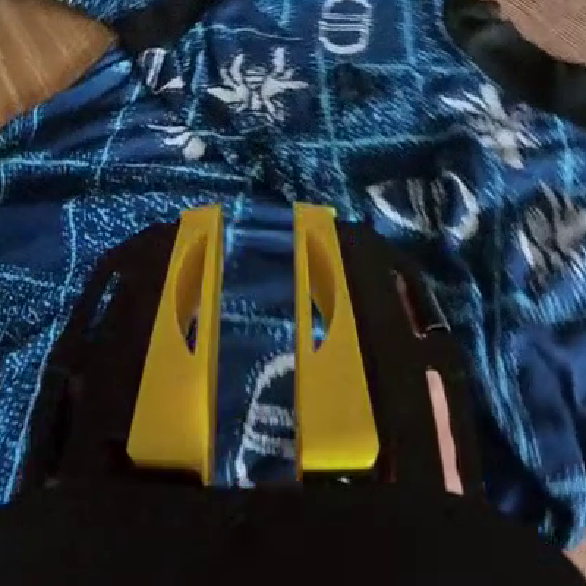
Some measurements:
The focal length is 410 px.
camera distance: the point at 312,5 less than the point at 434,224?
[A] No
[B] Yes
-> A
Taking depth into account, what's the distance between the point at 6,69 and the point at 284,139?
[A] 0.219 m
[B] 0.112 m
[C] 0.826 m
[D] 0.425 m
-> D
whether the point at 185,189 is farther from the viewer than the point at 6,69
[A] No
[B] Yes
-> A
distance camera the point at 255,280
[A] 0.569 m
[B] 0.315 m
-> B
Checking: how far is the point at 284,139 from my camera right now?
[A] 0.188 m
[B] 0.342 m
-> B
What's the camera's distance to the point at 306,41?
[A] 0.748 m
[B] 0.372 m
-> B
